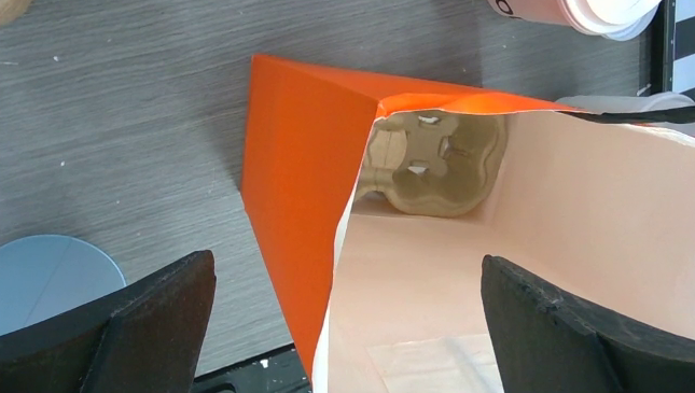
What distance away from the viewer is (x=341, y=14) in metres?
0.368

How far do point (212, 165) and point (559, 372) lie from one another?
324mm

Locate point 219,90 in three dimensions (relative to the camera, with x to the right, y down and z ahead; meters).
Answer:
(-0.098, -0.080, 0.357)

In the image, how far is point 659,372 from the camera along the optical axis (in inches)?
2.42

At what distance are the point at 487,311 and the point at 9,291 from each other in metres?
0.280

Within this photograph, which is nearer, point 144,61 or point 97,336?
point 97,336

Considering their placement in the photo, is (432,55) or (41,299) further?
(432,55)

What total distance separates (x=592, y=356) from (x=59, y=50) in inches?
14.15

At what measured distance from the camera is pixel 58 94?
0.325 meters

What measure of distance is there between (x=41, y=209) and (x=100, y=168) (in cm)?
5.2

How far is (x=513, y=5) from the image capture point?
369 millimetres

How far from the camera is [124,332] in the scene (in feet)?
0.294

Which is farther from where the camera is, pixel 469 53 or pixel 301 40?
pixel 469 53

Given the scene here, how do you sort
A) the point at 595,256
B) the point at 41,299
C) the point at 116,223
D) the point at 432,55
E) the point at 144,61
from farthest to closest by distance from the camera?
the point at 432,55, the point at 116,223, the point at 144,61, the point at 595,256, the point at 41,299

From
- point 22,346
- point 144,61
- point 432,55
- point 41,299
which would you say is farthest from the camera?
point 432,55

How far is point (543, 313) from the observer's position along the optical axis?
0.322 ft

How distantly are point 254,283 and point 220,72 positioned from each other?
18.3 centimetres

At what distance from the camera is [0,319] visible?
0.810 ft

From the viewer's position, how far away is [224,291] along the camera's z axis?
409mm

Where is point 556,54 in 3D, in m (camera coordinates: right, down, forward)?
(0.199, -0.135, 0.440)

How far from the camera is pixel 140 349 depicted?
0.317 feet

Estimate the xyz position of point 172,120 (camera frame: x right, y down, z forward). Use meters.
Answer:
(-0.131, -0.058, 0.353)

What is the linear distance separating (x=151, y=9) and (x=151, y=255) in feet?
0.616
